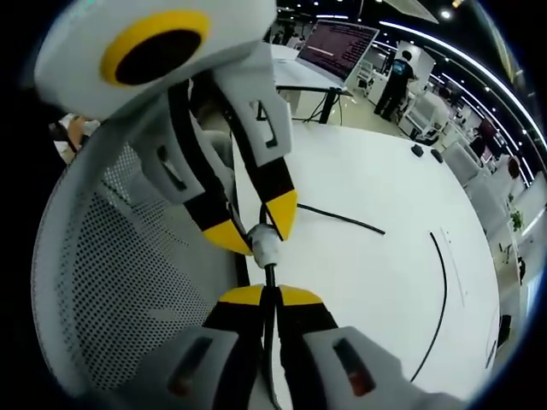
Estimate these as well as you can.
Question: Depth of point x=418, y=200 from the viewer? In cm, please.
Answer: 42 centimetres

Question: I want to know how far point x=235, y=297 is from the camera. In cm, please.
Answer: 9 centimetres

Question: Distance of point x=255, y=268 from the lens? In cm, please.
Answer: 26 centimetres

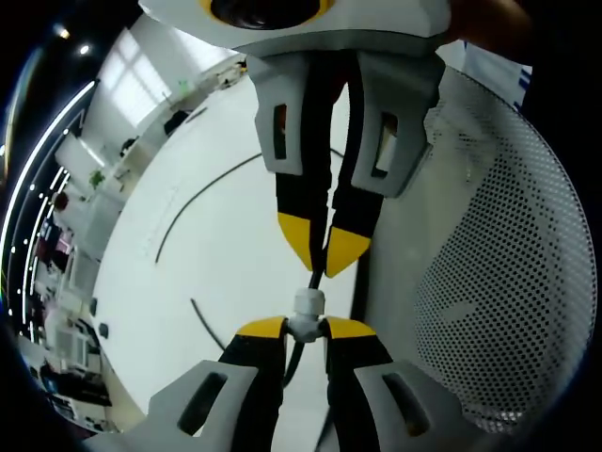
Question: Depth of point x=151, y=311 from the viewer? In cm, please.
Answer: 34 centimetres

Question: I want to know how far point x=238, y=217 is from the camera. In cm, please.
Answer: 38 centimetres

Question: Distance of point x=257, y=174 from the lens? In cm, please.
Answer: 43 centimetres

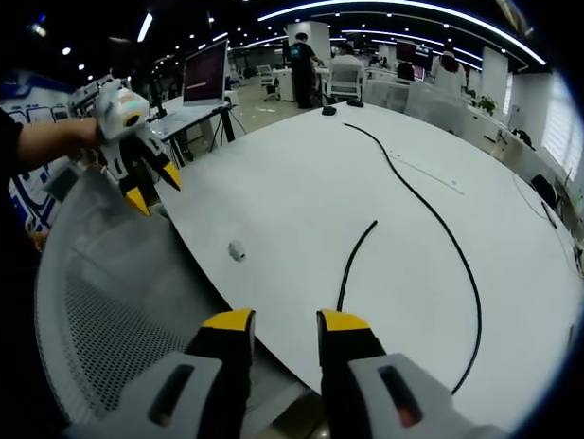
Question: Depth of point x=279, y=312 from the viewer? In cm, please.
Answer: 25 centimetres

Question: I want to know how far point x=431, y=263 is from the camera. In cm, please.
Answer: 28 centimetres

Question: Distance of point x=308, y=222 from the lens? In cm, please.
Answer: 37 centimetres

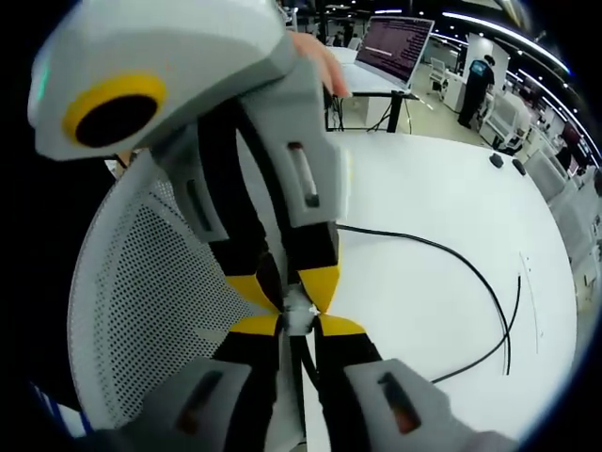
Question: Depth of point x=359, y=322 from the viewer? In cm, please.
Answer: 24 centimetres

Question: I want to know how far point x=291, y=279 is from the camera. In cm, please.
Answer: 29 centimetres

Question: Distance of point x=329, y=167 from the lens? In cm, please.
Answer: 6 centimetres

